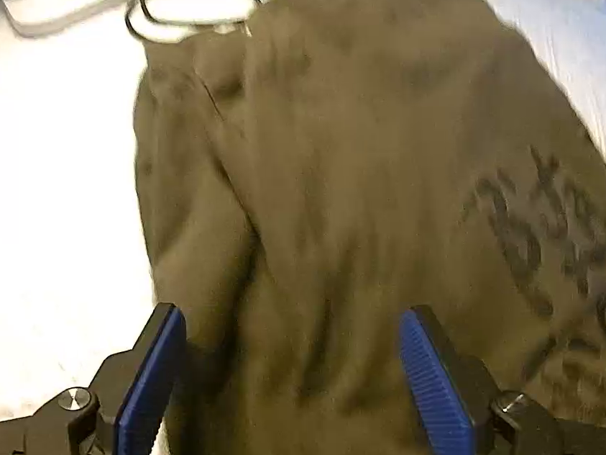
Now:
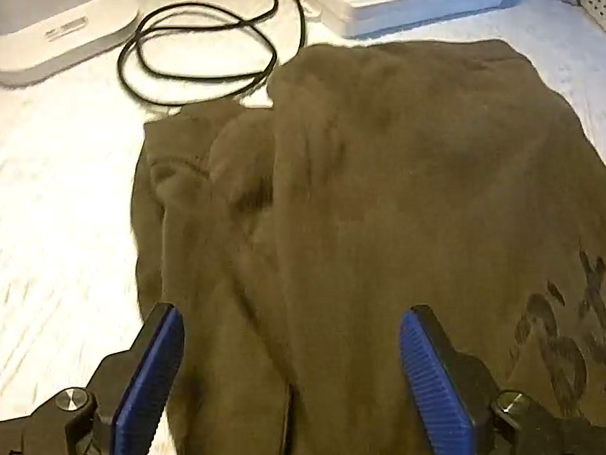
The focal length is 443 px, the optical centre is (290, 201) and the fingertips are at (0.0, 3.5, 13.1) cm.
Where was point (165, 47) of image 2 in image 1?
[166, 1]
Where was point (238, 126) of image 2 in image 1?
[218, 41]
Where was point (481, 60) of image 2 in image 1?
out of view
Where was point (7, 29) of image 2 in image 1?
out of view
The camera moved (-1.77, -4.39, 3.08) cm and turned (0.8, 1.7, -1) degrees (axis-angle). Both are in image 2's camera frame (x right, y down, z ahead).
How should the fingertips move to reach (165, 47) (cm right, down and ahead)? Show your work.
Match in image 1: (166, 1)
Lens distortion: too large to triangulate
Estimated depth: about 24.1 cm
Right of the camera: about -7.3 cm
Down from the camera: about -9.0 cm
Offset = (right, down, depth) - fingertips = (-7.3, -9.0, 24.1) - (0.0, 3.5, 13.1) = (-7.3, -12.5, 11.0) cm
Between the fingers? no
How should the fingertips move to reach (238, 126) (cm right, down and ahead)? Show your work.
Match in image 1: (218, 41)
Lens distortion: too large to triangulate
Estimated depth: about 16.4 cm
Right of the camera = (x - centre x) * depth / focal length = (238 - 290) * 16.4 / 443 = -1.9 cm
Down from the camera = (y - centre y) * depth / focal length = (126 - 201) * 16.4 / 443 = -2.8 cm
Offset = (right, down, depth) - fingertips = (-1.9, -2.8, 16.4) - (0.0, 3.5, 13.1) = (-1.9, -6.3, 3.3) cm
Between the fingers? no
